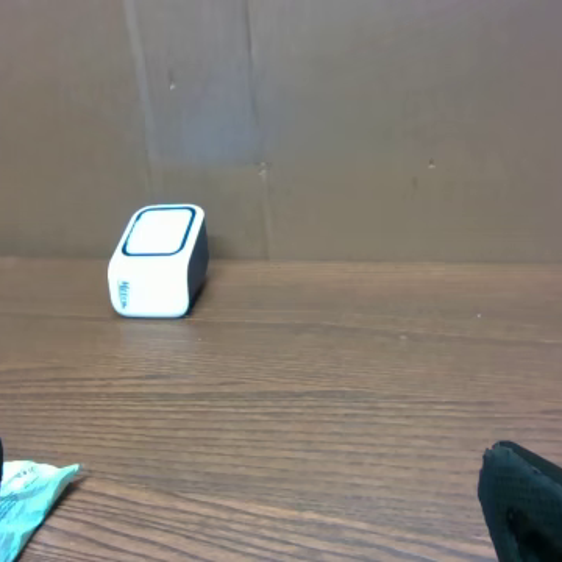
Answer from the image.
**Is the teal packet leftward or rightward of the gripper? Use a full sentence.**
In the photo, the teal packet is found to the left of the gripper.

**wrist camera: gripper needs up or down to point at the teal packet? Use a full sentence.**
To point right at the teal packet, the image-frame shift for the gripper is down.

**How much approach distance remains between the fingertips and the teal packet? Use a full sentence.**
Along the gripper's pointing direction, the teal packet lies ahead of the fingertips by 6.7 inches.

